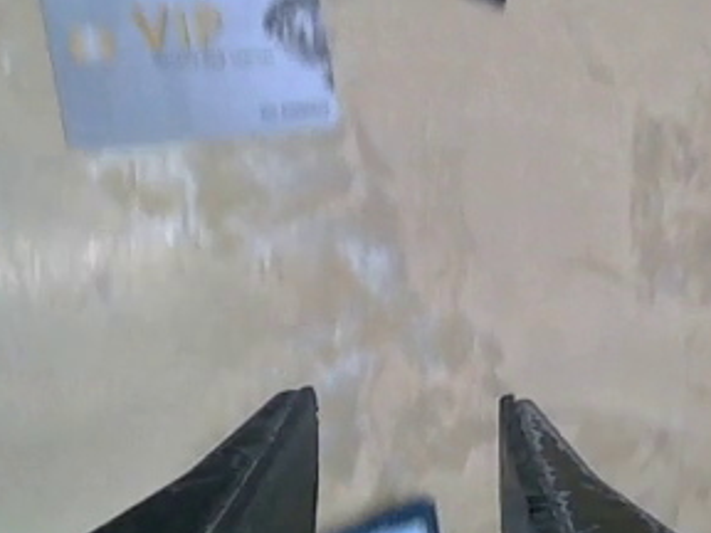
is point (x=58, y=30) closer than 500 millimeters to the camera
Yes
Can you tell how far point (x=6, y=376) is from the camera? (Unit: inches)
9.2 inches
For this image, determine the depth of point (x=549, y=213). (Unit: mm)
355 millimeters
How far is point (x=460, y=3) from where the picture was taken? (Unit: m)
0.331 meters
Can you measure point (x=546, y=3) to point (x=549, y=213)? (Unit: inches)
3.2 inches
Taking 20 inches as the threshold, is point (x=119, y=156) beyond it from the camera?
No
